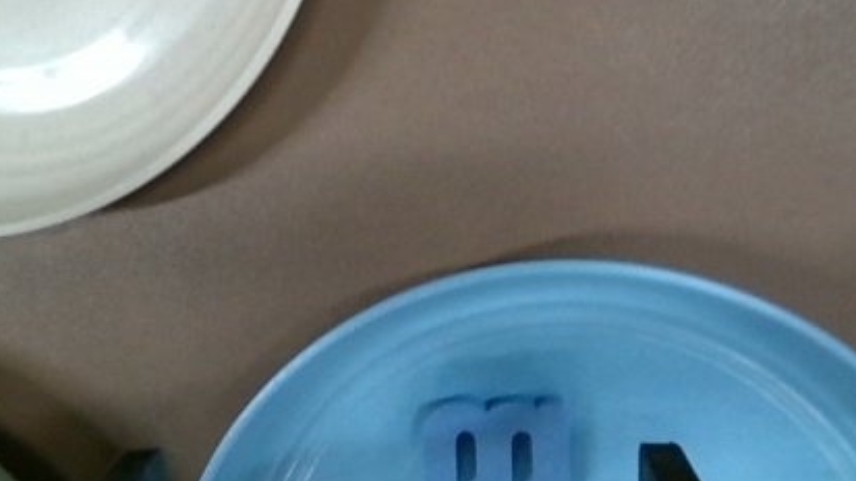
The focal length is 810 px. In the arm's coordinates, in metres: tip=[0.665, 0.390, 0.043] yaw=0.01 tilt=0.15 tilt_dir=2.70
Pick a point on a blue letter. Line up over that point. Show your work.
Blue letter: at (500, 444)
Spot straight below the gripper: (434, 396)
Gap right in the picture ≈ 0.017 m
Gap up in the picture ≈ -0.011 m
Picture right, in the arm's axes = (cos(yaw), sin(yaw)) = (cos(0.01), sin(0.01)) = (1.000, 0.010)
Picture up, in the arm's axes = (-sin(yaw), cos(yaw)) = (-0.010, 1.000)
Move = gap right × picture right + gap up × picture up = 0.017 × (1.000, 0.010) + (-0.011) × (-0.010, 1.000) = (0.017, -0.011) m
New position = tip + move = (0.665, 0.390) + (0.017, -0.011) = (0.682, 0.379) m
Length of the move = √(0.017² + (-0.011)²) = 0.02025 m
Lined up already (within 0.02 m)? 0.02025 ≥ 0.02, so no
